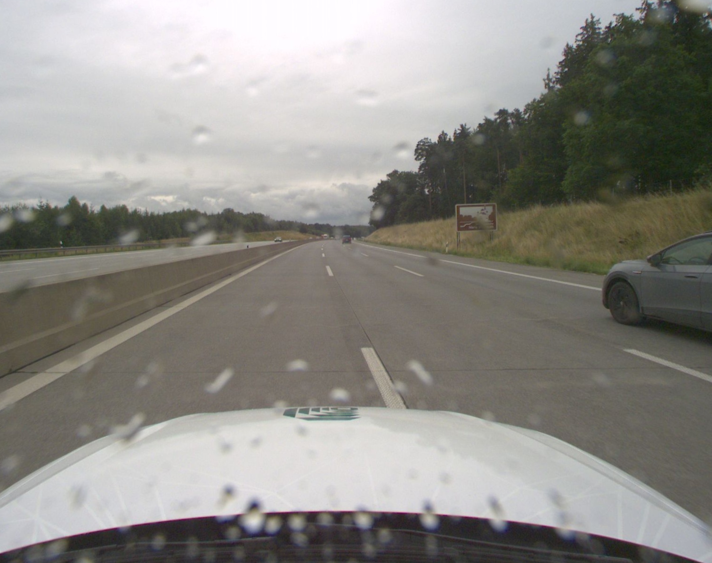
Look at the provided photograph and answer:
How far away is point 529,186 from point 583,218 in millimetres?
31706

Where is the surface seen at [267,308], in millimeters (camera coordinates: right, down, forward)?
(-1922, 545, 9684)

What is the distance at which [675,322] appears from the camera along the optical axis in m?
7.26

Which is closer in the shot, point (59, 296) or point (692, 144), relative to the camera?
point (59, 296)

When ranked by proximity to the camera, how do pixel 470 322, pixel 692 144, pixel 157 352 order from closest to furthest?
pixel 157 352 < pixel 470 322 < pixel 692 144

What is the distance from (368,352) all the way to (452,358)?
41.3 inches

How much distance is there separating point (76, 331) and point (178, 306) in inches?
135

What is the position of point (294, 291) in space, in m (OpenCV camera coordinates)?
(-1.76, 0.25, 12.66)

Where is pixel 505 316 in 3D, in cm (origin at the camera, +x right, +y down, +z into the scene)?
(272, 60, 886)

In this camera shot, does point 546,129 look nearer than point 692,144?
No

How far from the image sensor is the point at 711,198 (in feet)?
76.2

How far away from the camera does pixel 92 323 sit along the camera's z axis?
698 centimetres

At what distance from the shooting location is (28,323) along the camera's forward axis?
5459mm

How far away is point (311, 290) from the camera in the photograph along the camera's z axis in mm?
12797

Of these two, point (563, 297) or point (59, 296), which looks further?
point (563, 297)

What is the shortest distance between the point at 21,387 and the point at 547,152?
62172mm

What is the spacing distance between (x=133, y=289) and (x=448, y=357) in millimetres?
6362

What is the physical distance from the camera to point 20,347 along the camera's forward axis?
517 centimetres

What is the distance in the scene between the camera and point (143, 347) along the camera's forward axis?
622 cm

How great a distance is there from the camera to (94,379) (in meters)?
4.82

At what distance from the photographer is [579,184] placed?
170 ft

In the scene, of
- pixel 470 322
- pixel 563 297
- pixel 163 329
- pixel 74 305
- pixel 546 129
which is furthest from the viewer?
pixel 546 129

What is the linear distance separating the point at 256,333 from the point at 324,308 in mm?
2743
